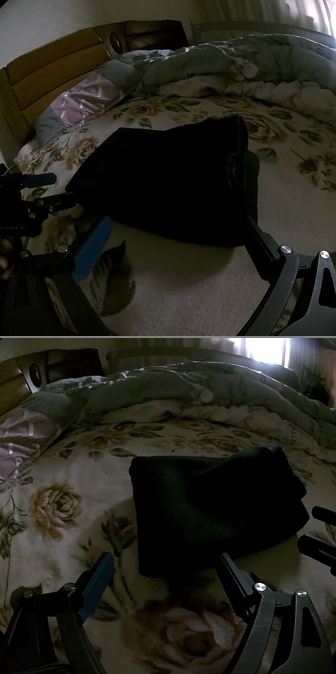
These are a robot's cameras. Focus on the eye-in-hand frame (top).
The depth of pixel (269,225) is 15.1 centimetres.
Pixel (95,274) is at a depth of 13.9 centimetres.
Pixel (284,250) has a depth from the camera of 6.2 centimetres.
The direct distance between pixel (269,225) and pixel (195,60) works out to 56.1 centimetres.
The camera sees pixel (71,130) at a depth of 57.9 centimetres.
